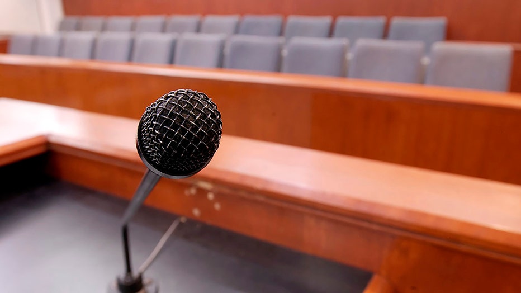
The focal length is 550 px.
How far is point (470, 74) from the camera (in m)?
3.242
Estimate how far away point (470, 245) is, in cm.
152.7
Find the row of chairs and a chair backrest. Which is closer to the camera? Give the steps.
Row of chairs: pixel (290, 55), depth: about 375.2 cm
Chair backrest: pixel (470, 65), depth: about 325.2 cm
Comparison: 325.2 < 375.2
Answer: chair backrest
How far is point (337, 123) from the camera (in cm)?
273.3
